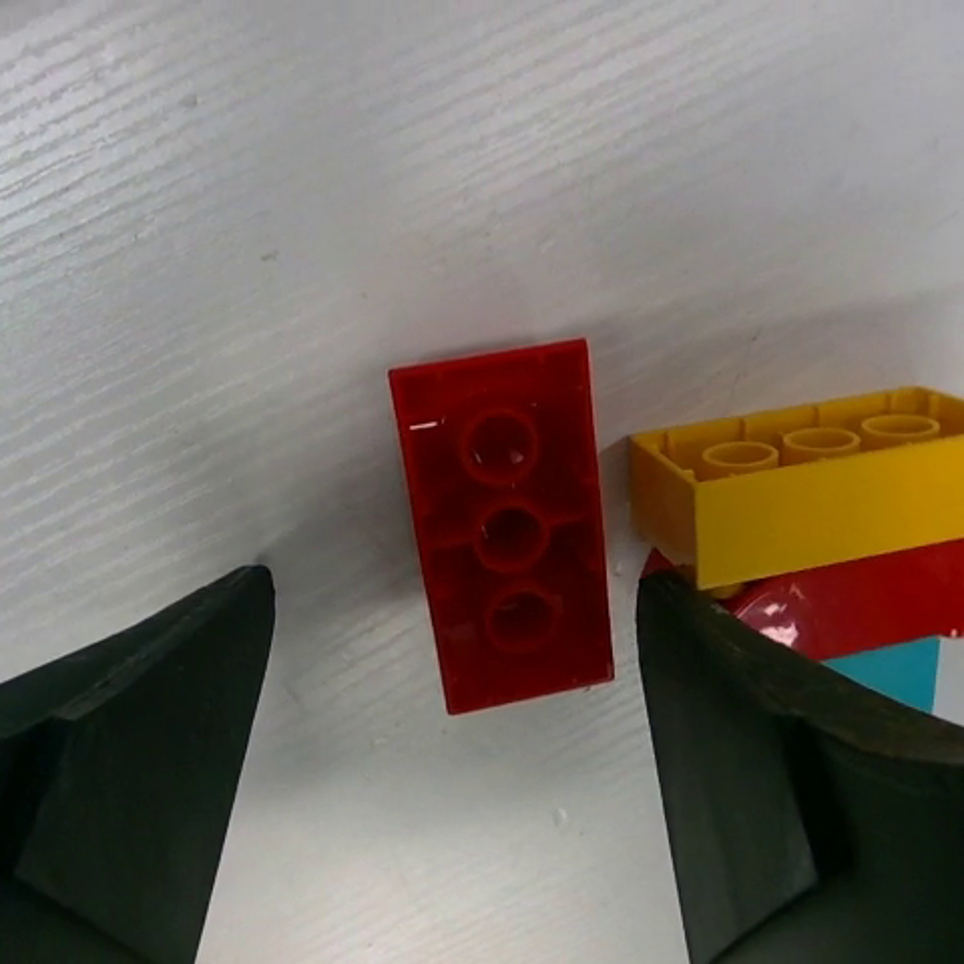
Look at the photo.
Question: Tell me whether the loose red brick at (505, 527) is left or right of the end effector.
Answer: Right.

